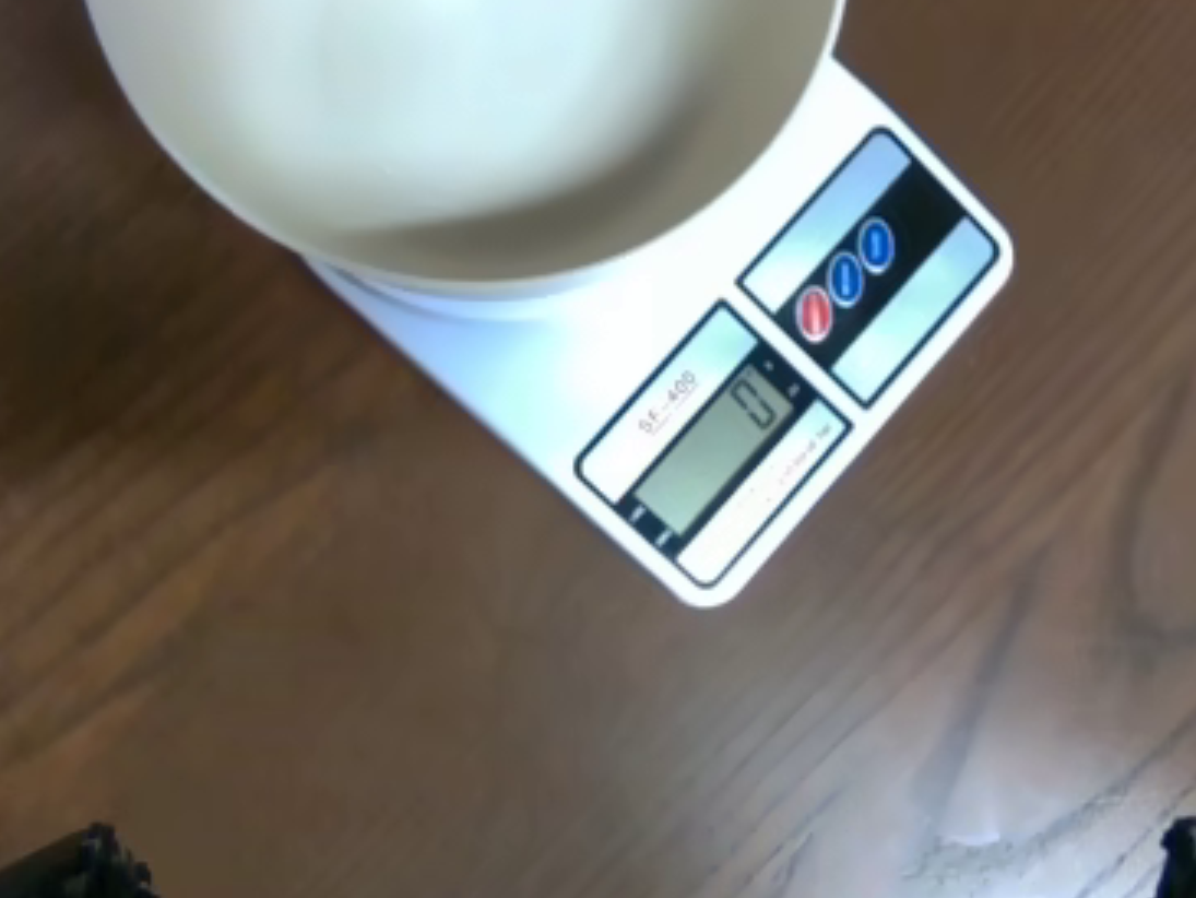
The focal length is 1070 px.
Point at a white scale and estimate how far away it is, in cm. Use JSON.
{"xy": [693, 385], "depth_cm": 31.3}
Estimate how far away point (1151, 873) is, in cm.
33.6
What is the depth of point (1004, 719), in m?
0.34
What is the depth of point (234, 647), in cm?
31.7
